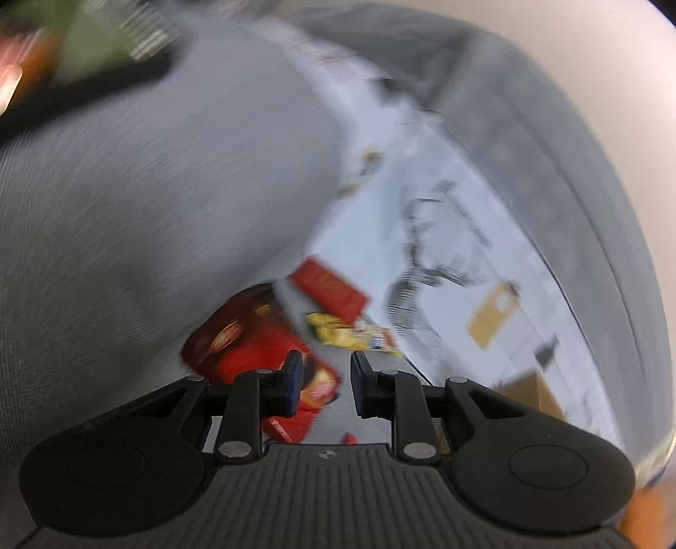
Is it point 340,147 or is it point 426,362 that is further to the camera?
point 426,362

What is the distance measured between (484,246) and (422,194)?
13.4 cm

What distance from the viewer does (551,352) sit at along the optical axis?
502mm

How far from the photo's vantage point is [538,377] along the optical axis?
30.4cm

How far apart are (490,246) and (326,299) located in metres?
0.313

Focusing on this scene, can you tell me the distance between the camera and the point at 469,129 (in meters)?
0.420

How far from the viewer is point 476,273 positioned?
46.3 cm

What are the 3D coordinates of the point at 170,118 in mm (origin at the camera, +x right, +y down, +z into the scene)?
(-52, -54, 83)

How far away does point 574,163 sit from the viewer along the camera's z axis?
39.6 centimetres

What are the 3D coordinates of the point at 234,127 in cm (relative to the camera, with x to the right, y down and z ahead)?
(-3.9, -6.3, 11.1)

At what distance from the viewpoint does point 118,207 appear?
7.0 centimetres

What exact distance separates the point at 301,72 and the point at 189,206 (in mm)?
141

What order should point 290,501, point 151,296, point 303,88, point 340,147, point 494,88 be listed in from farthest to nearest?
point 494,88 > point 340,147 > point 303,88 > point 151,296 > point 290,501

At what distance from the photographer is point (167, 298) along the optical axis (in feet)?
0.320

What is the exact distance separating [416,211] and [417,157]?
3.32 inches

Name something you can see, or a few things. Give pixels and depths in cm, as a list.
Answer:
- big grey cushion (148, 190): 7.8 cm
- yellow packet (345, 333): 29.5 cm
- flat red box (332, 290): 31.8 cm
- red pack (252, 343): 23.2 cm

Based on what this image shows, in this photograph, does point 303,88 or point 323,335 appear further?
point 323,335

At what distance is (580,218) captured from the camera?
0.427 m
